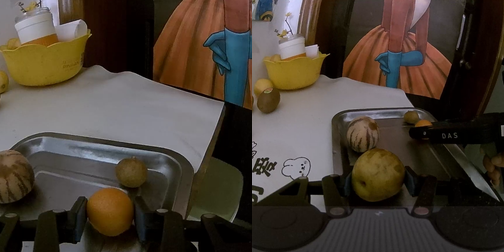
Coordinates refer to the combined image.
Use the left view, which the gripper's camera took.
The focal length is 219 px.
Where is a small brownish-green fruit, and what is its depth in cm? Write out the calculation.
Pixel: (131, 172)
Edge pixels: (129, 157), (134, 188)
Apparent size = sqrt((134 - 129)^2 + (188 - 157)^2) = 31 px
Actual size: about 2.7 cm
Distance = focal length * actual size / apparent size = 219 * 2.7 / 31 = 19.1 cm
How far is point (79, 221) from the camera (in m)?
0.115
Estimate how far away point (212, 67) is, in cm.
54.7
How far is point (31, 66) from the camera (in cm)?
37.7
